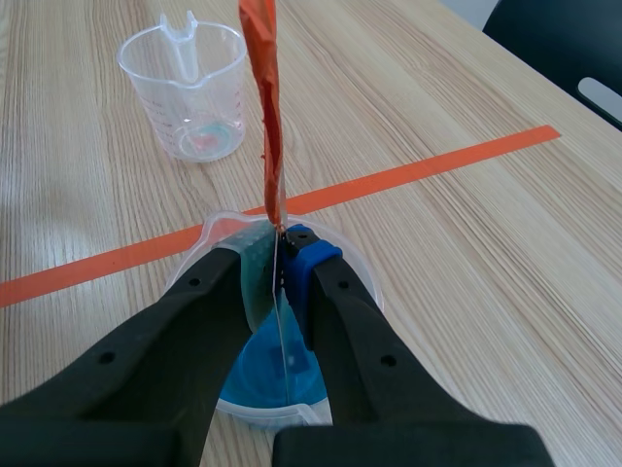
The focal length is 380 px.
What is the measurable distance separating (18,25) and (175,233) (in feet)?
1.343

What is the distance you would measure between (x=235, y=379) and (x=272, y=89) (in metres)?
0.171

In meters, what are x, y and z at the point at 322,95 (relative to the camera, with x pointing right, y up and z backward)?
(0.005, 0.143, -0.399)

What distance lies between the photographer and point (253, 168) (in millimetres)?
333

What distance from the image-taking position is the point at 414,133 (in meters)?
0.367

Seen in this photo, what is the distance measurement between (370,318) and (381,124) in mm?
326

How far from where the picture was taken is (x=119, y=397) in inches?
2.28

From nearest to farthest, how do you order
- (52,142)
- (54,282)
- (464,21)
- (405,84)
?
1. (54,282)
2. (52,142)
3. (405,84)
4. (464,21)

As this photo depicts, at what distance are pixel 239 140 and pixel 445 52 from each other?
0.961ft

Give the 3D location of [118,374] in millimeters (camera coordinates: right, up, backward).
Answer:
(-32, -23, -60)

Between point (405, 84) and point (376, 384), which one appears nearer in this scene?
point (376, 384)

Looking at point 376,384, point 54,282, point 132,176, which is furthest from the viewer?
point 132,176

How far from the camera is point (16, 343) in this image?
0.236 meters

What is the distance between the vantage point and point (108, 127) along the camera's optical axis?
36.0 cm

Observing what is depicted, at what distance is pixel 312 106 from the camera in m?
0.387

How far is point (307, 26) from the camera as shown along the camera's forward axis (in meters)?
0.487

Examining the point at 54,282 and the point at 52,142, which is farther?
the point at 52,142

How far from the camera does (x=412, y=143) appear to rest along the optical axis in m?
0.358

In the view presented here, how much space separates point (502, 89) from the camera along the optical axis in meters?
0.417

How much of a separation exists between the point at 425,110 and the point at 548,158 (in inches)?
4.92

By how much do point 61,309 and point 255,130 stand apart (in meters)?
0.217

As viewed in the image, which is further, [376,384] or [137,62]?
[137,62]

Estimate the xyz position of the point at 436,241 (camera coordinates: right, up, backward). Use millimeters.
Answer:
(92, -8, -293)
